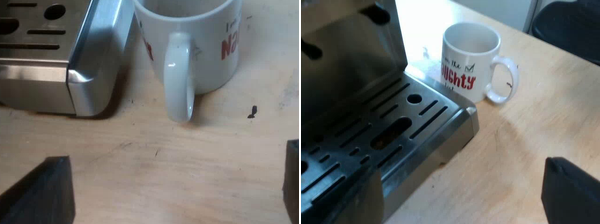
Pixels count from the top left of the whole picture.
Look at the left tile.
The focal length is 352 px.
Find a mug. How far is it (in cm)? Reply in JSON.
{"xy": [208, 59], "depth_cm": 27.3}
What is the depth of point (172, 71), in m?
0.23
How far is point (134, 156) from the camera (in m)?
0.29
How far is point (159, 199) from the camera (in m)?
0.27
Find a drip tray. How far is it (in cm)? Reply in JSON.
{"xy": [69, 24], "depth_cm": 29.8}
